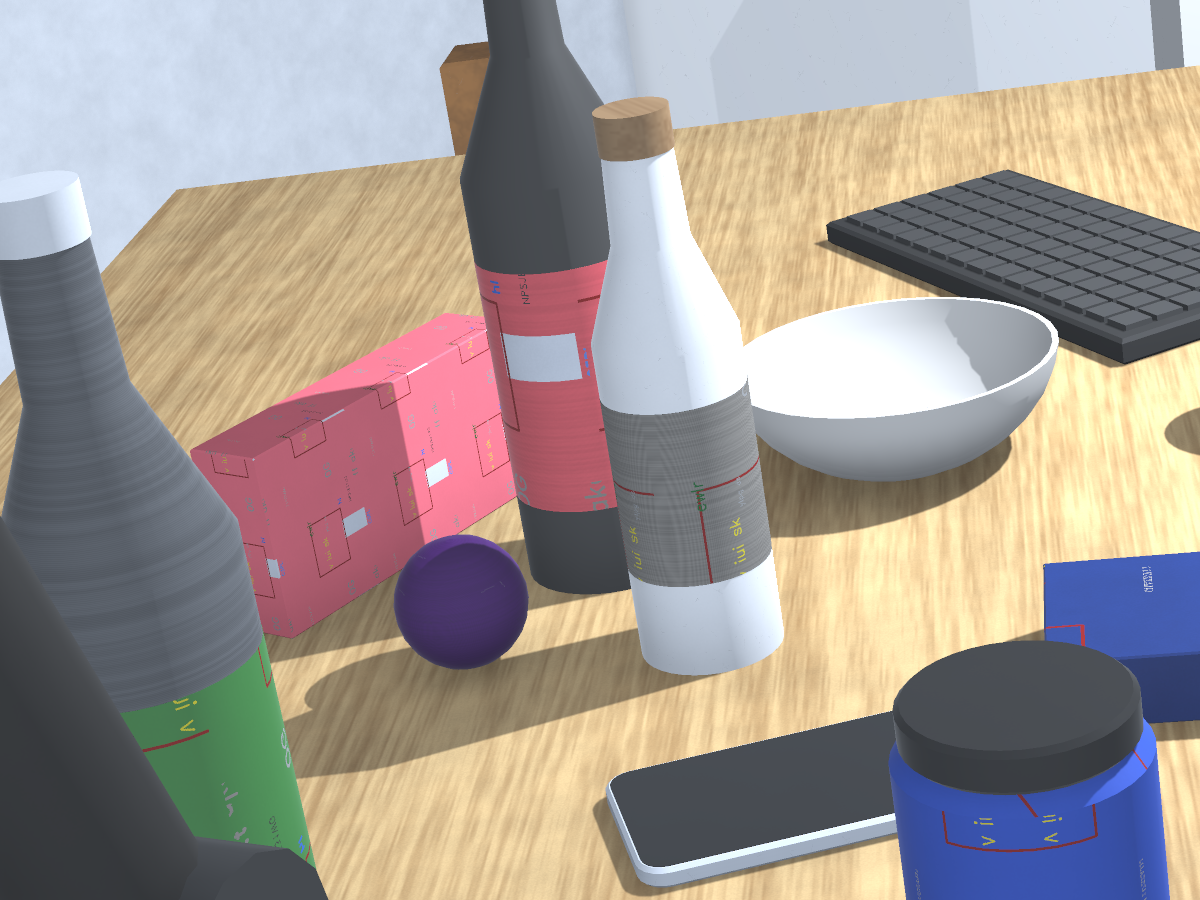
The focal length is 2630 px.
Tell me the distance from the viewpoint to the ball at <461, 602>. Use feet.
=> 3.5
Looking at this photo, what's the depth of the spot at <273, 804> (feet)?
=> 2.7
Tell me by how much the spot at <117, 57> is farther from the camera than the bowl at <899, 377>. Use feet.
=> 7.5
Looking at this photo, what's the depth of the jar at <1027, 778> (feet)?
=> 2.5
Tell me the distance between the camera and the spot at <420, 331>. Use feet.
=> 4.1
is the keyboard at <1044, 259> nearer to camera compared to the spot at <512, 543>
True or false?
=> False
